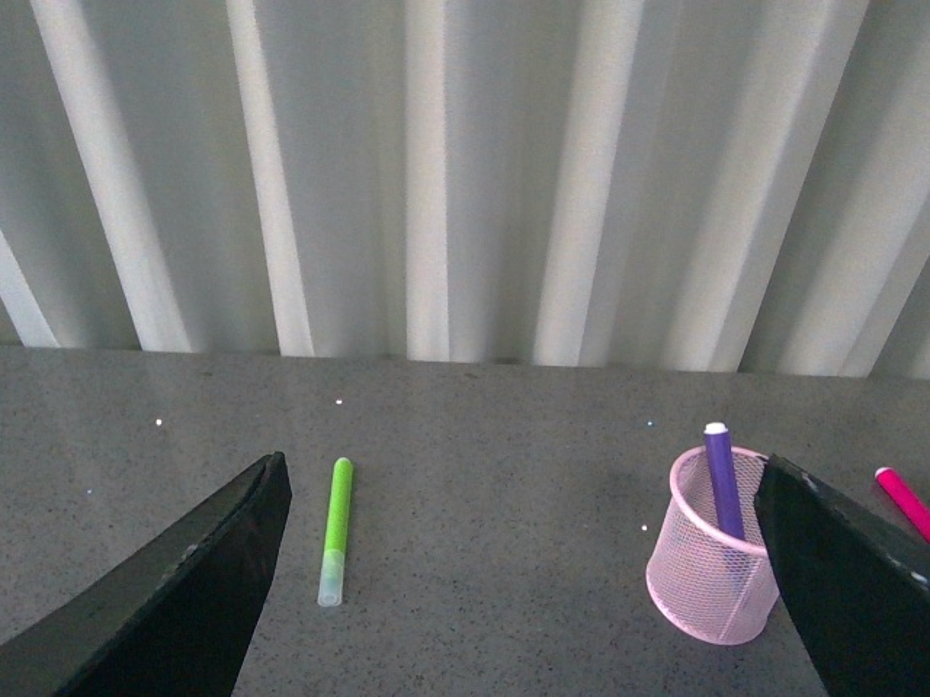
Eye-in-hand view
Prompt: Compute the lateral displacement of the purple pen from the center of the fingertips.
[A] right: 15.4 cm
[B] left: 15.4 cm
Response: [A] right: 15.4 cm

Prompt: What's the camera's distance to the purple pen?
[A] 37.6 cm
[B] 168.3 cm
[C] 17.7 cm
[D] 79.5 cm
Response: [A] 37.6 cm

